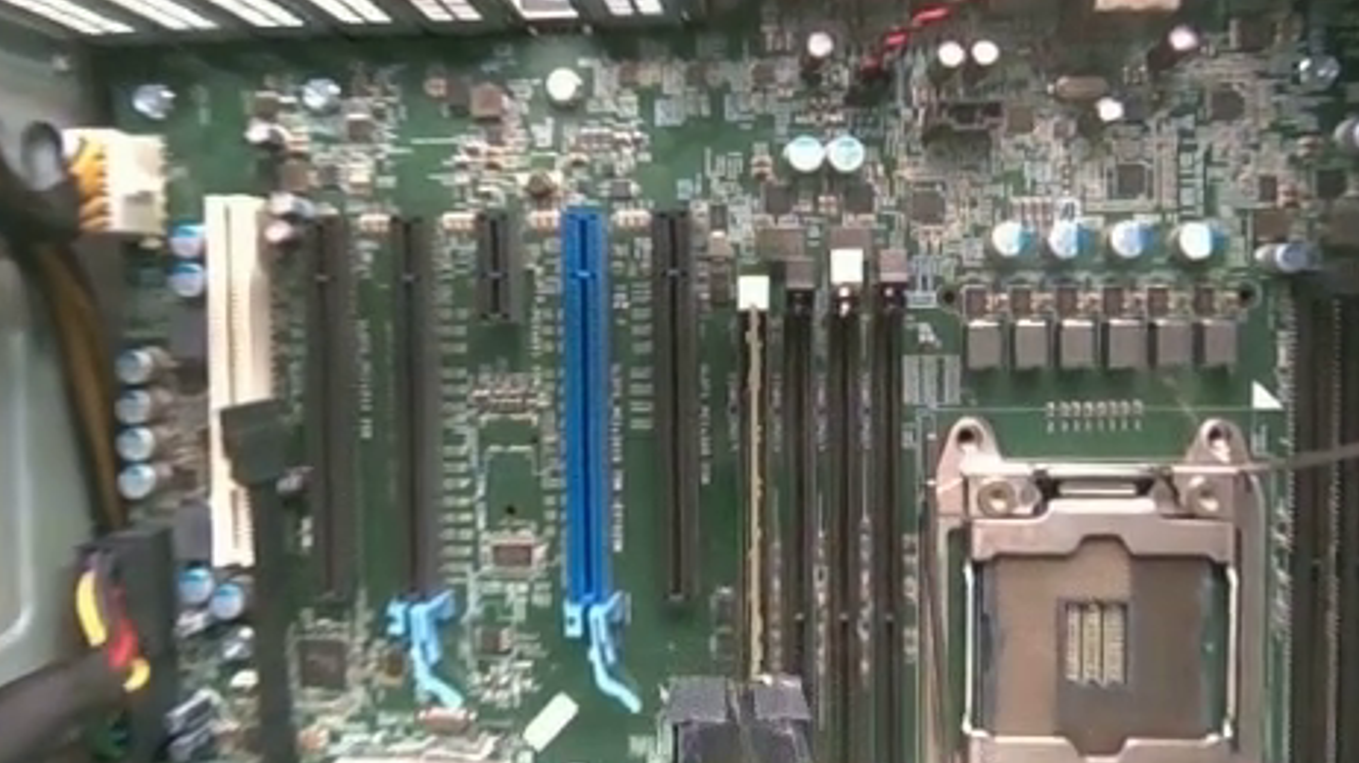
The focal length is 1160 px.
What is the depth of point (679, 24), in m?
0.27
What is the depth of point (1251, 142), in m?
0.26
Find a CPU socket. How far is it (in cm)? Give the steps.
Location: (1105, 691)
Edges: (926, 638), (1266, 638)
Span in pixels = 1266 − 926 = 340 px
True span ≈ 7.8 cm
Depth = focal length × true span ÷ span in pixels = 1160 × 7.8 ÷ 340 = 26.6 cm
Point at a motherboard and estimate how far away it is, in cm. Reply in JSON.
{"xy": [747, 347], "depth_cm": 26.9}
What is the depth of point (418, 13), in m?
0.25
